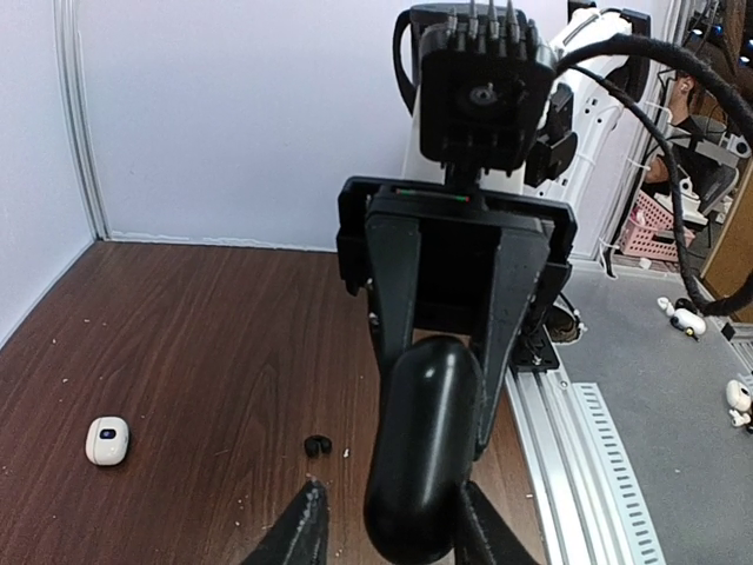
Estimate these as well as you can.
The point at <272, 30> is 0.347 m above the tabletop.
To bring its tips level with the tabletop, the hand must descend 0.244 m.
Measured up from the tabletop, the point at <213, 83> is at 0.265 m.
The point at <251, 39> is 0.334 m above the tabletop.
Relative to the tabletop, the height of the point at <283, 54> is 0.309 m.
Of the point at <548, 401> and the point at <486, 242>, the point at <486, 242> is higher.
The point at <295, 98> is 0.238 m above the tabletop.
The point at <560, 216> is 0.283 m above the tabletop.
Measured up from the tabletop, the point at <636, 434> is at 0.000 m.
